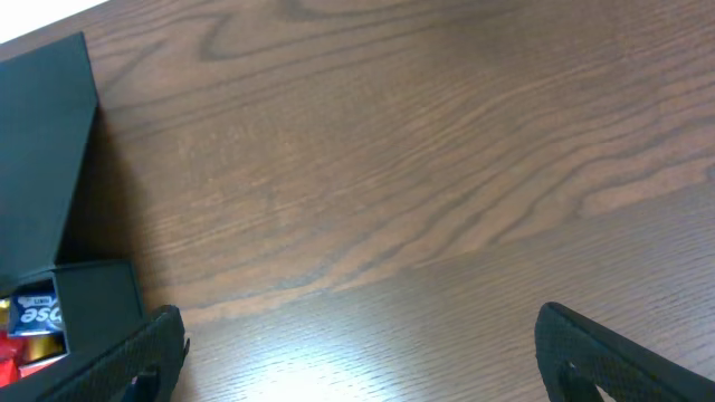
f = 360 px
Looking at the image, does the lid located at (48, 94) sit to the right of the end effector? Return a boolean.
False
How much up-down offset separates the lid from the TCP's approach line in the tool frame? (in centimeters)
1.5cm up.
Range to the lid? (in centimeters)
37.5cm.
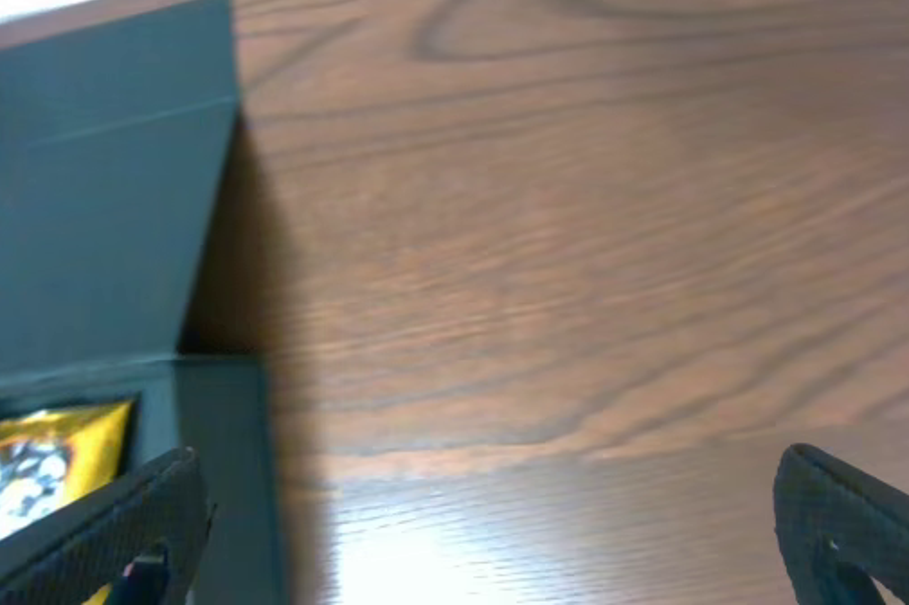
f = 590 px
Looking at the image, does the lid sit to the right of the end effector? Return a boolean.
False
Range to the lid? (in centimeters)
32.9cm.
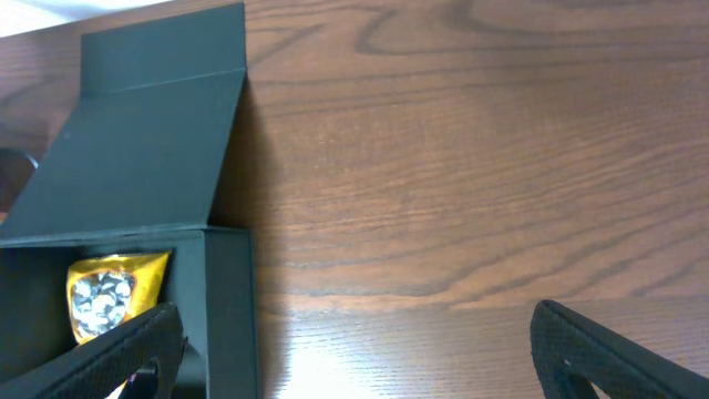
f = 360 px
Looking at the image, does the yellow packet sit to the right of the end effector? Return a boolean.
False
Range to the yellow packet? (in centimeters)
33.0cm.
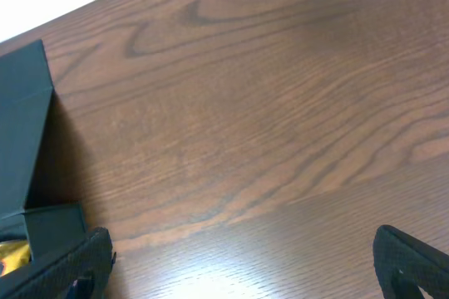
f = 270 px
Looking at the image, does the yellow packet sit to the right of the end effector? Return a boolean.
False
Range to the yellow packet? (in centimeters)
33.3cm.
